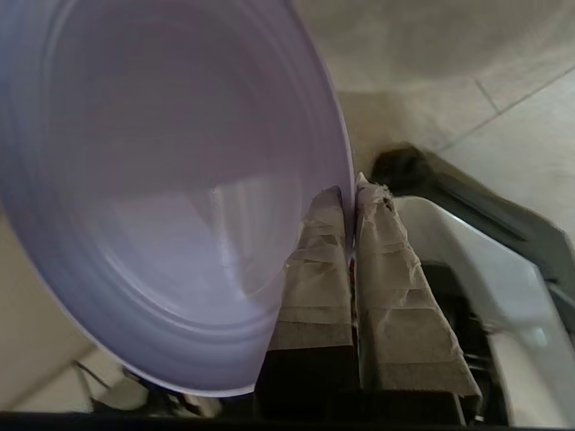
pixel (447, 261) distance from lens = 45.6 cm.
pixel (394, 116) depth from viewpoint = 67.6 cm.
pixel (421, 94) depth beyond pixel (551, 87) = 11.6 cm.
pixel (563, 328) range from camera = 42.2 cm.
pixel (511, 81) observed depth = 54.0 cm.
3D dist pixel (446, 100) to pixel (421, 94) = 4.2 cm.
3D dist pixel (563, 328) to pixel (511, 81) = 35.0 cm.
